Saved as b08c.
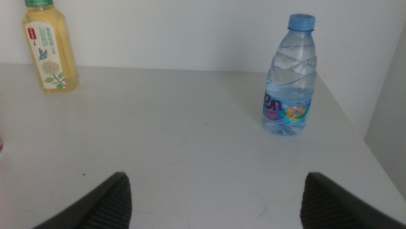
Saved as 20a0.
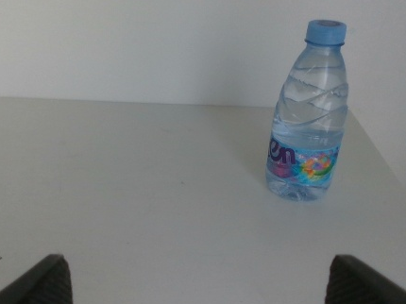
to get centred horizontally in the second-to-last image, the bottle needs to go left.
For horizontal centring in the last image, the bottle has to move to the left.
